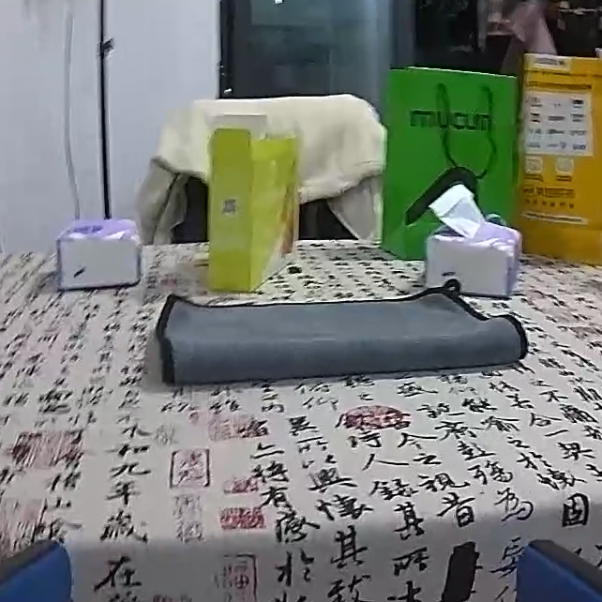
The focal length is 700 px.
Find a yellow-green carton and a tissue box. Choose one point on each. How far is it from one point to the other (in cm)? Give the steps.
Yellow-green carton: pixel (254, 170), depth ≈ 72.5 cm
Tissue box: pixel (98, 254), depth ≈ 77.8 cm
Gap across the image ≈ 19.9 cm
Depth gap = 77.8 − 72.5 = 5.3 cm
Total distance = √(gap across the image² + depth gap²) = √(19.9² + 5.3²) = 20.6 cm
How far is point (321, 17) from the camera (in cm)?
225.4
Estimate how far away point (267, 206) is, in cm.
78.5
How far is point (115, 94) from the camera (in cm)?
200.6
